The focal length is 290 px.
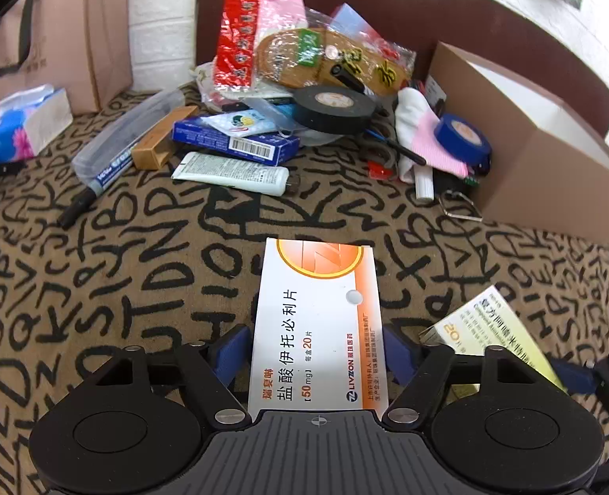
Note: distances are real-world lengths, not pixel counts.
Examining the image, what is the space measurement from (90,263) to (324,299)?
17.3cm

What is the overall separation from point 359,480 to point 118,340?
163 millimetres

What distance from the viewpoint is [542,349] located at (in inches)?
6.65

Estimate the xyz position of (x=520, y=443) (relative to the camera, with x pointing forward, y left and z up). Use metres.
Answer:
(0.039, -0.046, -0.041)

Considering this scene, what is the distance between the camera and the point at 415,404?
0.203 feet

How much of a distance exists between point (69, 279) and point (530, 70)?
27.03 inches

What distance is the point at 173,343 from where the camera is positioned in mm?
151

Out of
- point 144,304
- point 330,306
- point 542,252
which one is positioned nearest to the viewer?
point 330,306

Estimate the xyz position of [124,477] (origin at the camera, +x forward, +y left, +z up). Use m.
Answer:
(0.035, 0.035, -0.043)

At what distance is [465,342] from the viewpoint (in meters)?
0.15

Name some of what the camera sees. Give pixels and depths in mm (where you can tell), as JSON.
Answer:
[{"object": "open cardboard box", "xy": [542, 158], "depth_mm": 192}, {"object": "tissue pack", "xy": [21, 126]}]

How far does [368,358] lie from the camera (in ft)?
0.42

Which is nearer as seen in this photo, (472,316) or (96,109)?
(472,316)

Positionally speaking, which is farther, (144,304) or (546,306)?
(546,306)

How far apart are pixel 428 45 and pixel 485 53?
0.10 meters

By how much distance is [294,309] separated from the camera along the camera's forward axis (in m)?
0.14

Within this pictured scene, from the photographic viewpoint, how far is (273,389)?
0.11 meters

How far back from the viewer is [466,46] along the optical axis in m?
0.34
